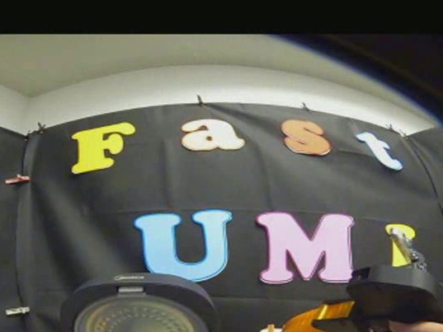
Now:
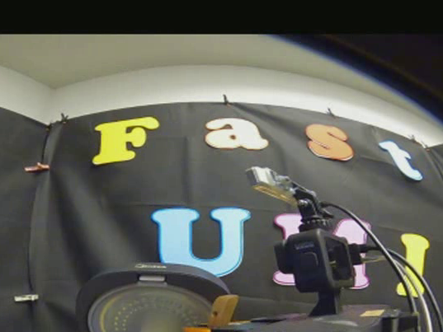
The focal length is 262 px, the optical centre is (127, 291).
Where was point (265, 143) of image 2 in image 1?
[241, 143]
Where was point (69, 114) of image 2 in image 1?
[46, 123]
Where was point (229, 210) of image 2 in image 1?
[211, 212]
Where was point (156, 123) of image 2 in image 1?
[132, 129]
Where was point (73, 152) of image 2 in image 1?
[53, 162]
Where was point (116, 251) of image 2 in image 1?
[102, 260]
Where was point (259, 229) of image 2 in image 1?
[242, 229]
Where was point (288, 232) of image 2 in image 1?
[271, 231]
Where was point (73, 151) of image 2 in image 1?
[52, 161]
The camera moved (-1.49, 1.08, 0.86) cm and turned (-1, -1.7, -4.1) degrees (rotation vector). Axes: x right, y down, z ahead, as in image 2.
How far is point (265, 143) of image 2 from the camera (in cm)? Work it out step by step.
Match in image 1: (241, 143)
Lens distortion: too large to triangulate
Estimated depth ≈ 73.7 cm
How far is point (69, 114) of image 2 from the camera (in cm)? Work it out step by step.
Match in image 1: (46, 123)
Lens distortion: too large to triangulate
Estimated depth ≈ 98.8 cm
